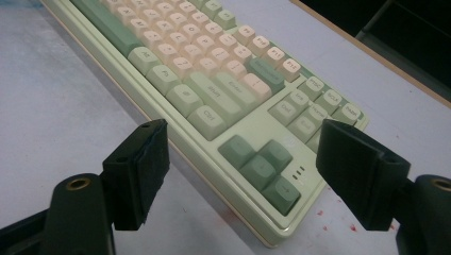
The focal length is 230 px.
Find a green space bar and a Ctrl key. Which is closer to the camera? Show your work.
Green space bar: at (119, 35), depth ≈ 17.9 cm
Ctrl key: at (205, 119), depth ≈ 15.3 cm
Compare the depths: 15.3 < 17.9
Answer: Ctrl key
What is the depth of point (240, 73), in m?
0.193
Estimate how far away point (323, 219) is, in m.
0.168
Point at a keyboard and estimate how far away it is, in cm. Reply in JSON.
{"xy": [209, 77], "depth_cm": 18.3}
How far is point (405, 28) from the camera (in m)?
1.284
